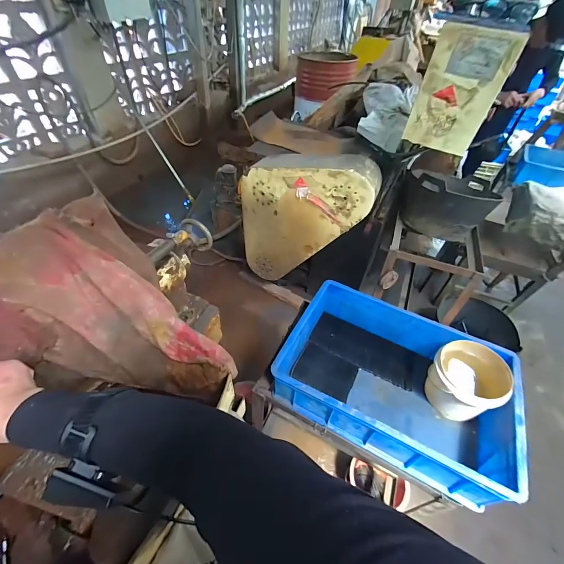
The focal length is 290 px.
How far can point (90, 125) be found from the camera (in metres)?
2.180

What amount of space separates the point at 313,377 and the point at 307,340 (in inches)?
4.19

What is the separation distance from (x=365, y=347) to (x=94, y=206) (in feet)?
2.506

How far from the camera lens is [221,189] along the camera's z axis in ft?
6.595

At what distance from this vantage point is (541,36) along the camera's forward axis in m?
1.586

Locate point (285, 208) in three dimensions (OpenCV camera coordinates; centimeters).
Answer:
(1.4, -32.5, 126.9)

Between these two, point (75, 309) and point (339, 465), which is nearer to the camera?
point (75, 309)

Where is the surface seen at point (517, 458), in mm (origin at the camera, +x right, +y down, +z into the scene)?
(452, 339, 549)

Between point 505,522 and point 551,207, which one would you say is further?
point 551,207

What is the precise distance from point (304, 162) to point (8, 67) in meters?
1.982

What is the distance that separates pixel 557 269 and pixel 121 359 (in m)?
1.825

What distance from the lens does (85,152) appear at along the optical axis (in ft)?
6.726

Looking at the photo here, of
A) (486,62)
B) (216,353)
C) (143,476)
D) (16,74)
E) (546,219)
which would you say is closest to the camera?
(143,476)

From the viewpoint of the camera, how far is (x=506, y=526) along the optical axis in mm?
1034

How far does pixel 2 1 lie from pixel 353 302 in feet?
8.360

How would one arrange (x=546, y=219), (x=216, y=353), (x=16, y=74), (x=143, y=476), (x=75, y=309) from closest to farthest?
(x=143, y=476), (x=75, y=309), (x=216, y=353), (x=546, y=219), (x=16, y=74)

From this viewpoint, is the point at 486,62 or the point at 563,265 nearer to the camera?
the point at 486,62

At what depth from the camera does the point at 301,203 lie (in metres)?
1.205

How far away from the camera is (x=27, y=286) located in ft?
1.422

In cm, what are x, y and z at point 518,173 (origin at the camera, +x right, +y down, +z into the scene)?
(135.2, -62.1, 163.1)

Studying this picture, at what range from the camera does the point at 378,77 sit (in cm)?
126.4

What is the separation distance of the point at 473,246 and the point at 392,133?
61.9cm

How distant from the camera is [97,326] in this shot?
49.3 cm
